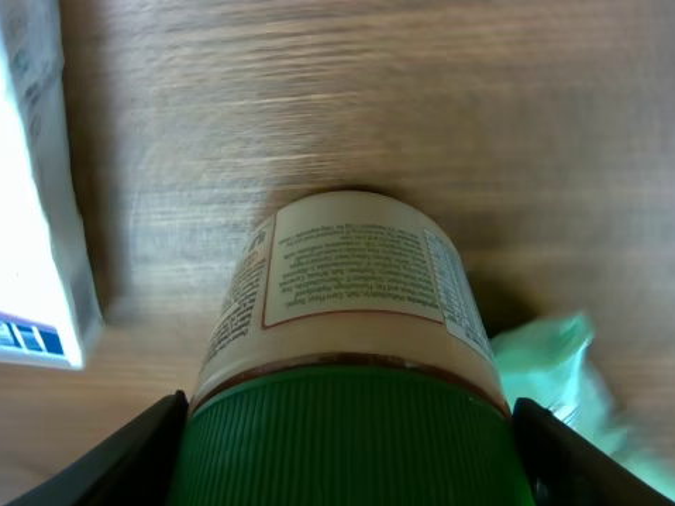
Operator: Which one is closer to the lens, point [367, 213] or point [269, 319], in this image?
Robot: Point [269, 319]
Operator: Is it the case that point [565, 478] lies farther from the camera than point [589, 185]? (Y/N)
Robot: N
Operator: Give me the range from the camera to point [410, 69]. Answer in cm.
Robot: 10.1 cm
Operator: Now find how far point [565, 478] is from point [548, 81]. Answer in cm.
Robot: 8.1 cm
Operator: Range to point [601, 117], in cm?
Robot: 10.5 cm
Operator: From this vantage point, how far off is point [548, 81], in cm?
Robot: 10.1 cm
